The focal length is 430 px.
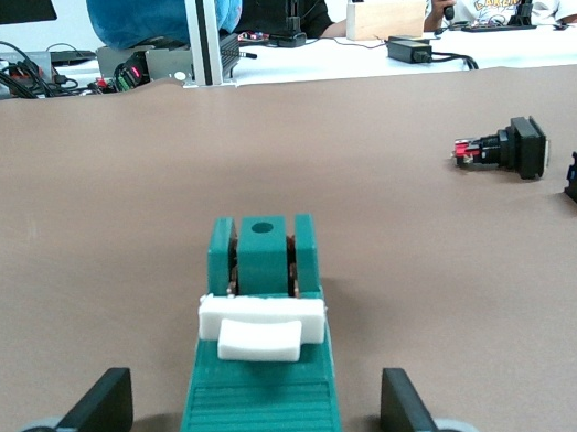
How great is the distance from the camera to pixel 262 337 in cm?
12.3

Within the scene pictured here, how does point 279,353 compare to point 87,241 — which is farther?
point 87,241

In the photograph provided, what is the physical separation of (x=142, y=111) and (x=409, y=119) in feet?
1.07

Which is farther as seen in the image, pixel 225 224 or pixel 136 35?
pixel 136 35

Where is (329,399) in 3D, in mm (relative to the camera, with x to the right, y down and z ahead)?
(11, 52, 118)

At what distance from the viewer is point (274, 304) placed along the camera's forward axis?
13.1cm

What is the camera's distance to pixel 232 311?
0.13 meters

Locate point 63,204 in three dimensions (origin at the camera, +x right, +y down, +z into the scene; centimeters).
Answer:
(-16.6, -0.8, 31.2)

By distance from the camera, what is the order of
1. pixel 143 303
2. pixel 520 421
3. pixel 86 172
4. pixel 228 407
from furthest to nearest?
1. pixel 86 172
2. pixel 143 303
3. pixel 520 421
4. pixel 228 407

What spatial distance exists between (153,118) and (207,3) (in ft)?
0.75

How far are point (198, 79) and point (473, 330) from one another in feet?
1.95

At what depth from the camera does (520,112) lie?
18.67 inches

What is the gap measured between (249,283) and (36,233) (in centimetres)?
19.1

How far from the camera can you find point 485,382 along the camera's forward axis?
0.517 feet

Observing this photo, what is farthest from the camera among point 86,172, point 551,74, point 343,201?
point 551,74

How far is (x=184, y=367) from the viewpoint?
169 millimetres

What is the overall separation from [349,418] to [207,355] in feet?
0.18

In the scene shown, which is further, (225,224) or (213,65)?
(213,65)

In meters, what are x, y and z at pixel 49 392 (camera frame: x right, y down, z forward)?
(-0.092, 0.068, 0.160)

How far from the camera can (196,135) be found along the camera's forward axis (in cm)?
44.9

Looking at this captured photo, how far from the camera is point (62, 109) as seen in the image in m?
0.58

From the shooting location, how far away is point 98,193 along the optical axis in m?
0.33

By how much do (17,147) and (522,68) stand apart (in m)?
0.72
